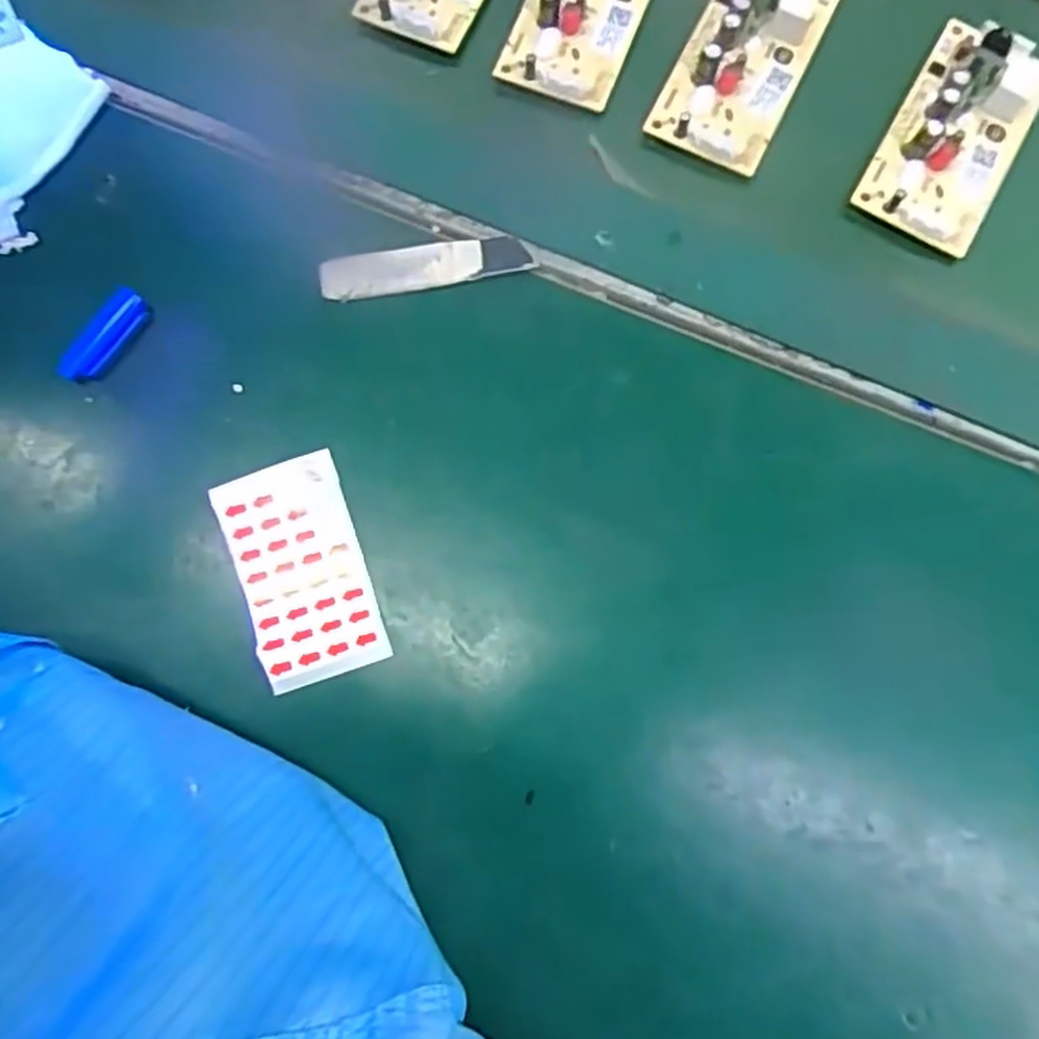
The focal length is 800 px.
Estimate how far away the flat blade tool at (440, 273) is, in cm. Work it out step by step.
Edges: (320, 283), (528, 251)
Real span parallel to the image plane ≈ 9.4 cm
Apparent span = √((528 − 320)² + (283 − 251)²) = 210 px
Distance = focal length × real span / apparent span = 800 × 9.4 / 210 = 35.8 cm
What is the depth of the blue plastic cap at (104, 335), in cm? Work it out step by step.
Edges: (140, 295), (69, 381)
Real span parallel to the image plane ≈ 4.9 cm
Apparent span = √((140 − 69)² + (381 − 295)²) = 112 px
Distance = focal length × real span / apparent span = 800 × 4.9 / 112 = 35.0 cm
